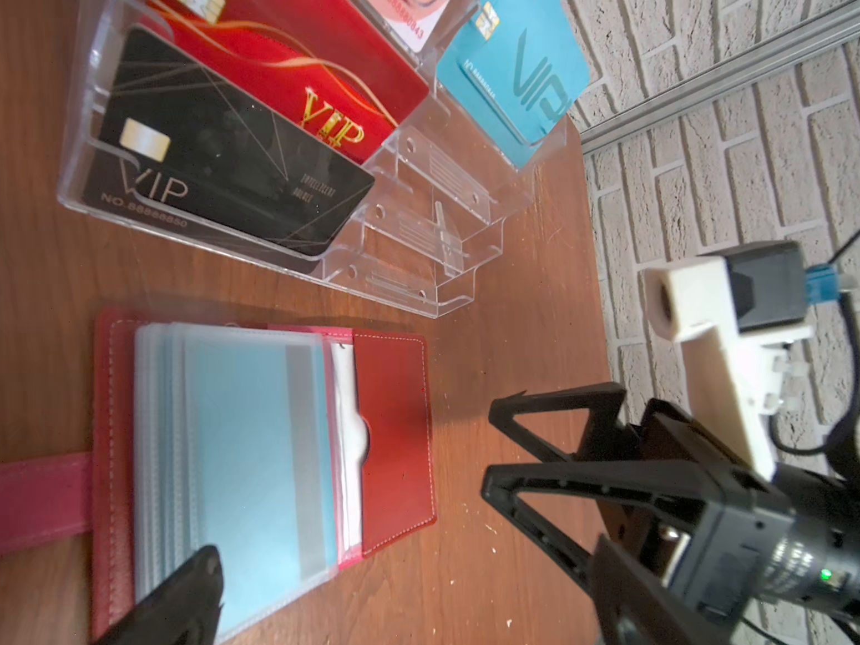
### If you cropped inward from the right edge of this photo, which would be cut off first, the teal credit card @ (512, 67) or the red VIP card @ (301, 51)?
The teal credit card.

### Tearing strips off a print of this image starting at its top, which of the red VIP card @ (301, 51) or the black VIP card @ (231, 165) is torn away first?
The red VIP card.

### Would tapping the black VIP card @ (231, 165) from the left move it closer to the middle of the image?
Yes.

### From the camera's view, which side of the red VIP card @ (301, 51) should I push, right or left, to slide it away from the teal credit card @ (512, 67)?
Right.

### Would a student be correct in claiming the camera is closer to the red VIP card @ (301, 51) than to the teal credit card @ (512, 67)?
Yes.

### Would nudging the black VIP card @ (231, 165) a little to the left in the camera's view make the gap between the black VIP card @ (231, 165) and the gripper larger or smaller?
Larger.

